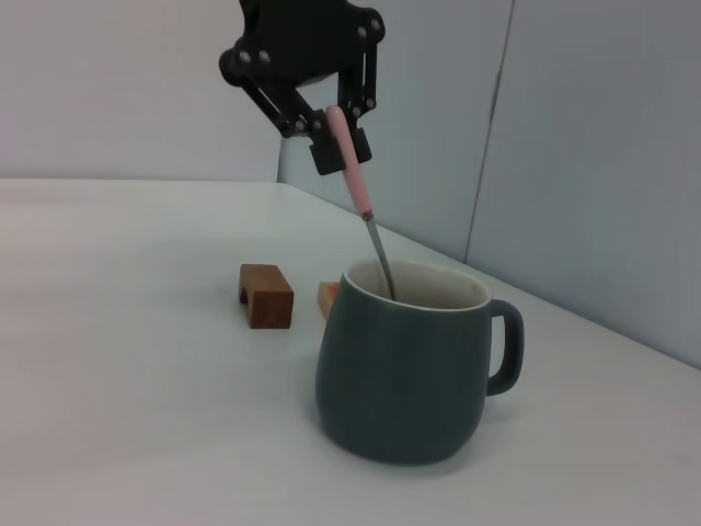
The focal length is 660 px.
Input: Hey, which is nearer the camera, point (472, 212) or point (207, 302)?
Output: point (207, 302)
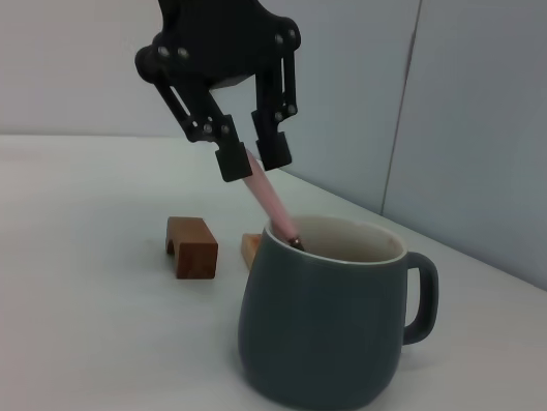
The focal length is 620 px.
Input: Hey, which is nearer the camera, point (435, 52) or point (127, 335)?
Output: point (127, 335)
